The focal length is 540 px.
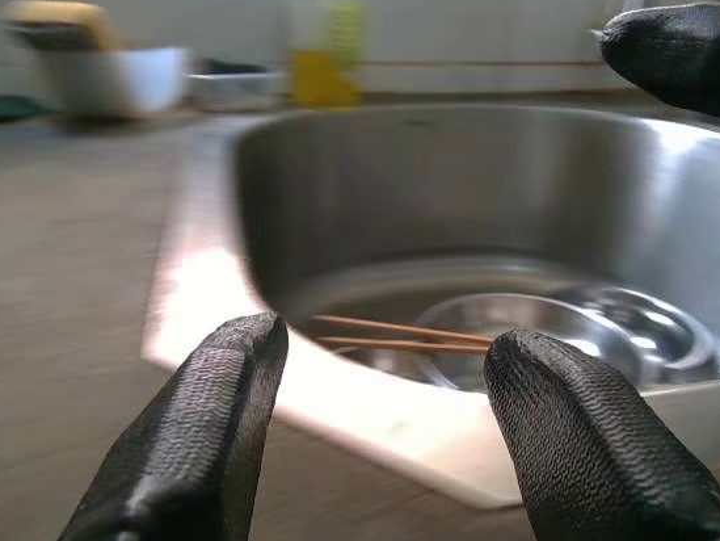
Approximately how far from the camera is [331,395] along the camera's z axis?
13.8 centimetres

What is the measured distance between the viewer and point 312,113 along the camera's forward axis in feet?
1.702

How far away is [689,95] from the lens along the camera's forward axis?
147 mm

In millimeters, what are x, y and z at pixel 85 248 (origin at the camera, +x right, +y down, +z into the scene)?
(-119, -9, 228)

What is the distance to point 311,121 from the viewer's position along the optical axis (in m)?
0.517

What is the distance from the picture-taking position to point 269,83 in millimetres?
499

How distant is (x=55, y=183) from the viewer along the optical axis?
0.307 m

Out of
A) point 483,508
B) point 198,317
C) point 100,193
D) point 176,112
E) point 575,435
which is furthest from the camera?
point 176,112

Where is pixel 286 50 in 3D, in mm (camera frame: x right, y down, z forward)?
(-77, -230, 558)

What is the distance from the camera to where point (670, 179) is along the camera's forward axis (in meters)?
0.513

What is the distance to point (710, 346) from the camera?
0.476m

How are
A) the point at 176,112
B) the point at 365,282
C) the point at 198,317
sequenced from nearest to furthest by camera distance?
the point at 198,317 → the point at 176,112 → the point at 365,282

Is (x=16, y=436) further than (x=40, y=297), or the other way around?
(x=40, y=297)

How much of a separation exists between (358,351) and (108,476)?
372 mm

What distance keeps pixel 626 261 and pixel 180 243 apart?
488 mm

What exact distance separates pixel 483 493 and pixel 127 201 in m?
0.241

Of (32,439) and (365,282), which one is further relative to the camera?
(365,282)

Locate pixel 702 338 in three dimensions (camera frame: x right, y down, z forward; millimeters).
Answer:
(310, 61, 480)

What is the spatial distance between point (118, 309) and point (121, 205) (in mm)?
113

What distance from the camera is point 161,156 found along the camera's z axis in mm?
361

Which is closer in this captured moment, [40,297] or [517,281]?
[40,297]

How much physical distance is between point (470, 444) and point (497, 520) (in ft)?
0.064

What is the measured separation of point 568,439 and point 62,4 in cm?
47.7
